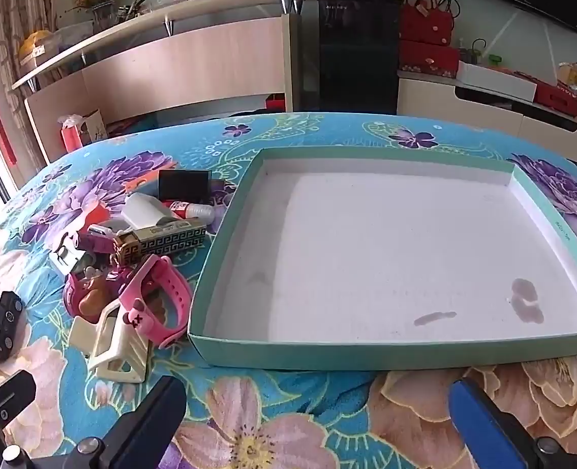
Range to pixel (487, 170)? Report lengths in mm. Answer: 299
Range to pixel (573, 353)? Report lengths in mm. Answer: 130
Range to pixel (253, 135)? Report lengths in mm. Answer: 423
